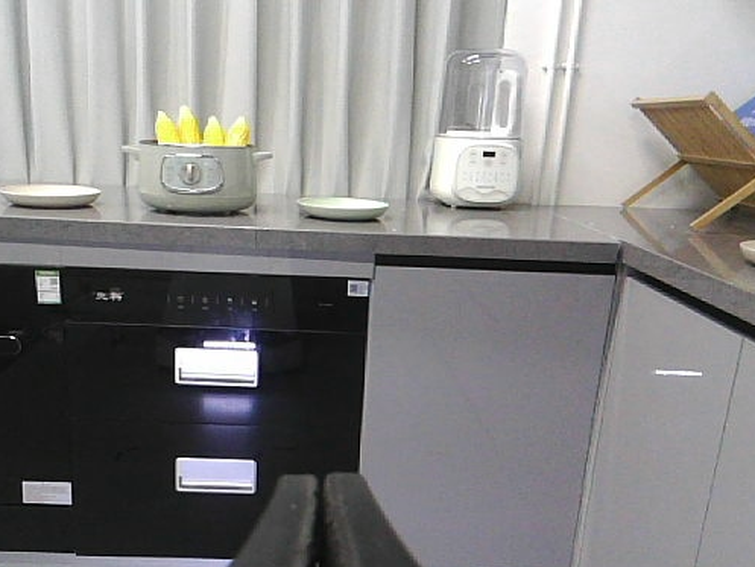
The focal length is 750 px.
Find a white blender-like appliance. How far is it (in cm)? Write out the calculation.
Pixel: (477, 140)
Opposite edges: (473, 205), (481, 50)
Span in pixels = √((481 - 473)² + (205 - 50)²) = 155 px
Real span ≈ 36.6 cm
Depth = focal length · real span / span in pixels = 750 · 36.6 / 155 = 177.1 cm
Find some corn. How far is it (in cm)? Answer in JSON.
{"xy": [166, 133], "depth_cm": 159.5}
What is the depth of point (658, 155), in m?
2.00
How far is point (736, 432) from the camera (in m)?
1.02
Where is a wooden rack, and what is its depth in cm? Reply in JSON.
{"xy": [710, 140], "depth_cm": 168.6}
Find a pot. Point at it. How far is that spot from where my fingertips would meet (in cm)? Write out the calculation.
Where the fingertips would meet: at (328, 529), depth ≈ 12.0 cm
Pot: at (183, 178), depth ≈ 146.4 cm
Ahead = object depth - fingertip depth = 146.4 - 12.0 = 134.4 cm
Right of the fingertips ≈ -28.1 cm
Down from the fingertips ≈ -34.7 cm
Total distance = √(ahead² + right² + down²) = √(134.4² + (-28.1)² + (-34.7)²) = 141.6 cm
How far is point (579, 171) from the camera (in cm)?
200.8
